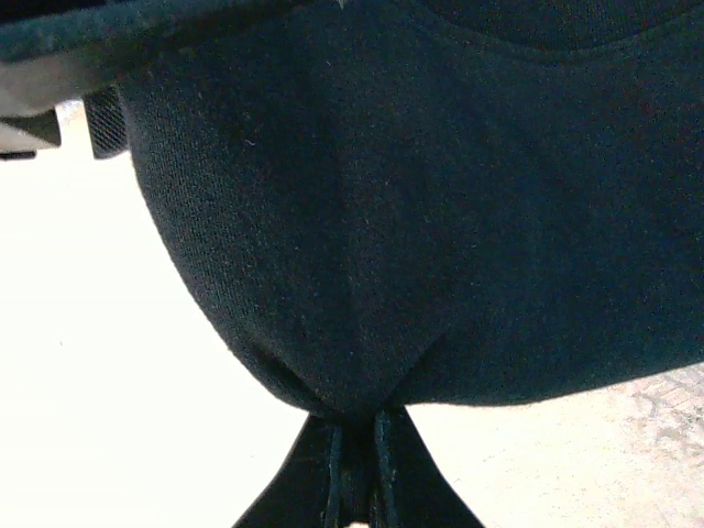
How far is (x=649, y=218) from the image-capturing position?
0.538ft

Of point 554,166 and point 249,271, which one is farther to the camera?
point 554,166

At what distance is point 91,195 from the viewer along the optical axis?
0.564 feet

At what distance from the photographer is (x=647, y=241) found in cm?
16.3

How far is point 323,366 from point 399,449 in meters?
0.027

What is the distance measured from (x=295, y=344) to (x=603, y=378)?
0.134 meters

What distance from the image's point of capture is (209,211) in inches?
3.41

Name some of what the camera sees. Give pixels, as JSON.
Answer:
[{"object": "cloth", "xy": [418, 220]}]

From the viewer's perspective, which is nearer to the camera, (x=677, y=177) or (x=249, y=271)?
(x=249, y=271)

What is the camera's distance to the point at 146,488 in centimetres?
19.7

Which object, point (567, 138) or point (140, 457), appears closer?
point (567, 138)

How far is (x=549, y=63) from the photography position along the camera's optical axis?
0.157m

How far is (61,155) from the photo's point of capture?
6.66 inches

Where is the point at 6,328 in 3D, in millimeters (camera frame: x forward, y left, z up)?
(185, 150, -29)

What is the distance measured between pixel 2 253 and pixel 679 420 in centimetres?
29.3

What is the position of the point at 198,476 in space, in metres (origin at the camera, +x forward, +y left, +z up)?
(0.195, 0.070, -0.098)

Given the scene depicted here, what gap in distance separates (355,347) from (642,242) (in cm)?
13.3

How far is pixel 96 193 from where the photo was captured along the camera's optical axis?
172 millimetres
